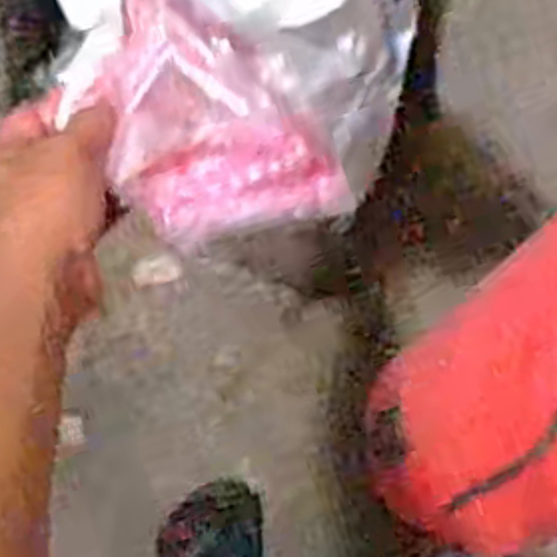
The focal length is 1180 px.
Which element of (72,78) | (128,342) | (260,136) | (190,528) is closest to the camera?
(260,136)

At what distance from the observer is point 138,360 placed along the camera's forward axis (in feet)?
4.74

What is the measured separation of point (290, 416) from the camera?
1482 millimetres

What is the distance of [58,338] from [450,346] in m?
0.67

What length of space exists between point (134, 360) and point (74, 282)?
0.91 metres

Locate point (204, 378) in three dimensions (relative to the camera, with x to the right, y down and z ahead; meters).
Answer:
(-0.091, 0.123, 1.463)

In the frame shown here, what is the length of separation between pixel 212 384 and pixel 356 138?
1.359 feet

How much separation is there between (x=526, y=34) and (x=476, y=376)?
0.33 metres

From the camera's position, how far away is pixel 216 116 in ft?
1.70

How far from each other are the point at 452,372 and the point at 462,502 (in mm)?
121

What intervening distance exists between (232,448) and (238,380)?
0.274ft

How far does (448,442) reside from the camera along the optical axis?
1.15 m

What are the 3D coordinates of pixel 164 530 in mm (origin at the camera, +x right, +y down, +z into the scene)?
(-125, 276, 1309)

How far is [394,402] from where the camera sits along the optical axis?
1.20 meters

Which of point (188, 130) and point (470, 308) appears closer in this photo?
point (188, 130)

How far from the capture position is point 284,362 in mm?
1479

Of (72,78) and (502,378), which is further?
(502,378)

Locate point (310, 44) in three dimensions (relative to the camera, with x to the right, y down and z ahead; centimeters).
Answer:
(2.6, -19.0, 94.9)

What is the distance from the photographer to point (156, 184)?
23.28 inches

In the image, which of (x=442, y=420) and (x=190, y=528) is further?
(x=190, y=528)

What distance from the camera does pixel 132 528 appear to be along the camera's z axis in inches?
51.23

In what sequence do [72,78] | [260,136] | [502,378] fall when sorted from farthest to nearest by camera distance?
[502,378] > [72,78] > [260,136]

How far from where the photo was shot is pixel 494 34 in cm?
115.7
